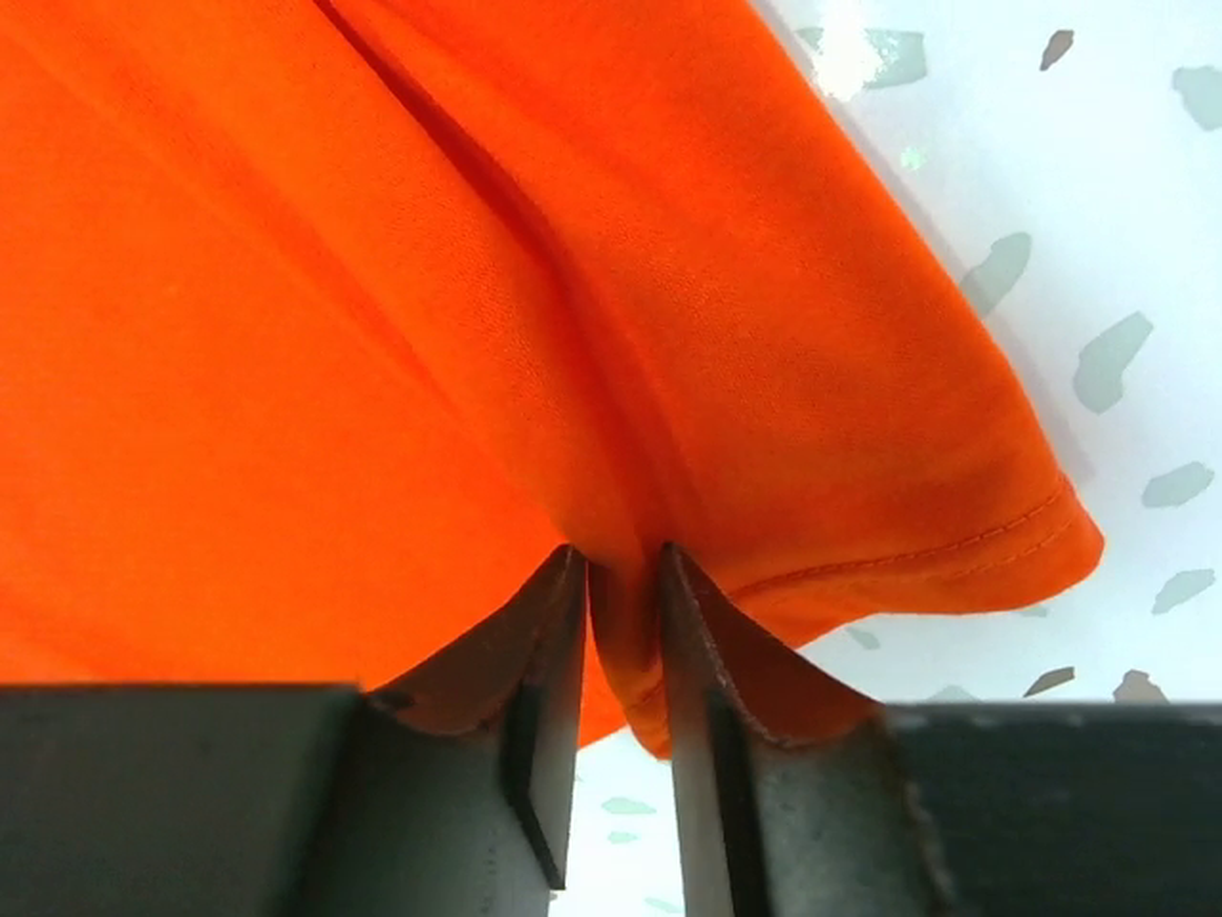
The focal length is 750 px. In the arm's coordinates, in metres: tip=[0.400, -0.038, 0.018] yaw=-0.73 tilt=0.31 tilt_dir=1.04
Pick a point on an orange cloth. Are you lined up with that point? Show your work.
Orange cloth: at (396, 295)
Spot straight below the gripper: (619, 558)
Offset right in the image ≈ -0.038 m
Offset up in the image ≈ 0.053 m
Image right, in the arm's axes = (cos(yaw), sin(yaw)) = (cos(-0.73), sin(-0.73)) = (0.745, -0.667)
Image up, in the arm's axes = (-sin(yaw), cos(yaw)) = (0.667, 0.745)
Move = offset right × image right + offset up × image up = -0.038 × (0.745, -0.667) + 0.053 × (0.667, 0.745) = (0.007, 0.065) m
Target = tip + move = (0.400, -0.038) + (0.007, 0.065) = (0.407, 0.027) m
Distance to move = √(0.007² + 0.065²) = 0.065 m
Lined up (within 0.02 m)? 0.065 ≥ 0.02, so no
